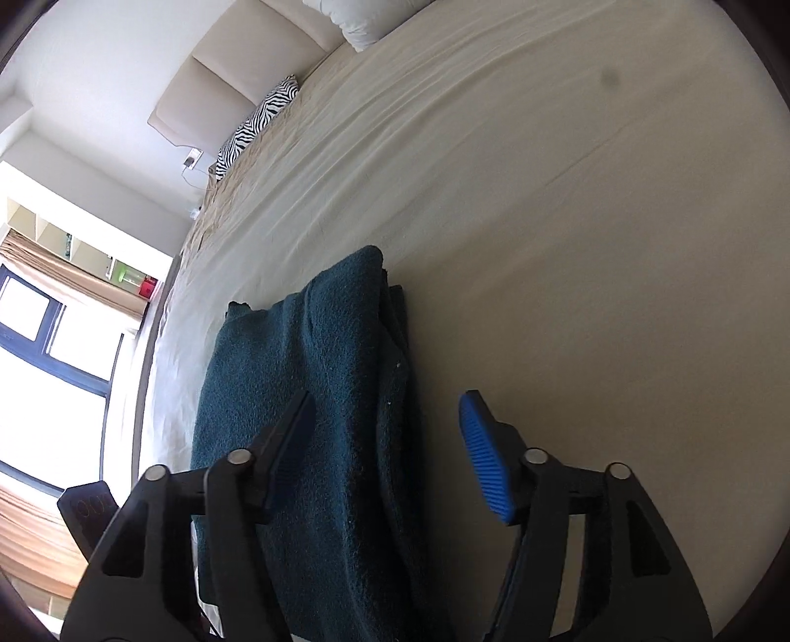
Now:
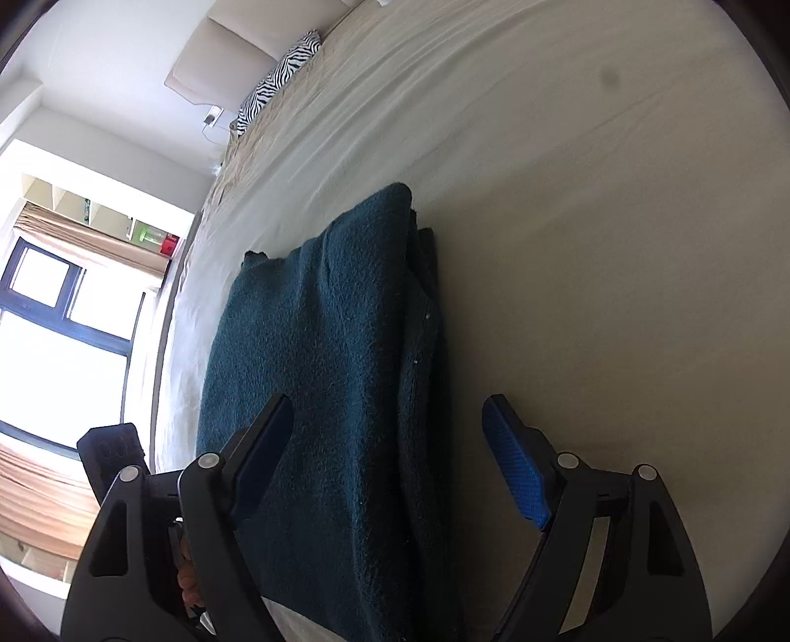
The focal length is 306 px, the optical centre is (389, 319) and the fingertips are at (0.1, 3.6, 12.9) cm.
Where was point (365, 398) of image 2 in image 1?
[348, 435]
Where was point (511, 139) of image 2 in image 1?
[474, 197]
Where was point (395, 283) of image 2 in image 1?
[370, 338]
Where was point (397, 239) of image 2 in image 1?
[370, 299]
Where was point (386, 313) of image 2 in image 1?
[364, 364]
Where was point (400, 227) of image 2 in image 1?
[373, 288]
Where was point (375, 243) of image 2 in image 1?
[352, 303]
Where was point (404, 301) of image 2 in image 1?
[378, 354]
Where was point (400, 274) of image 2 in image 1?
[374, 330]
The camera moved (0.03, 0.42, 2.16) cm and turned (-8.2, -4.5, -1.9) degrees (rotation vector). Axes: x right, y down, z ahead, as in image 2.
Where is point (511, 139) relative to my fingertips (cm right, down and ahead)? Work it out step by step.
Same point in image 1: (474, 197)
Lens distortion: too large to triangulate
Estimated depth: about 16.7 cm
Right of the camera: about 8.2 cm
Down from the camera: about -12.0 cm
From the fingertips = (right, down, depth) - fingertips = (8.2, -12.0, 16.7) - (0.1, 3.6, 12.9) = (8.1, -15.6, 3.8) cm
Between the fingers? no
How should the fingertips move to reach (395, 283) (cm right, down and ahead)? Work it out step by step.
Same point in image 1: (370, 338)
Lens distortion: too large to triangulate
Estimated depth: about 15.0 cm
Right of the camera = (x - centre x) * depth / focal length = (395 - 389) * 15.0 / 306 = 0.3 cm
Down from the camera = (y - centre y) * depth / focal length = (283 - 319) * 15.0 / 306 = -1.8 cm
From the fingertips = (right, down, depth) - fingertips = (0.3, -1.8, 15.0) - (0.1, 3.6, 12.9) = (0.2, -5.4, 2.1) cm
Between the fingers? no
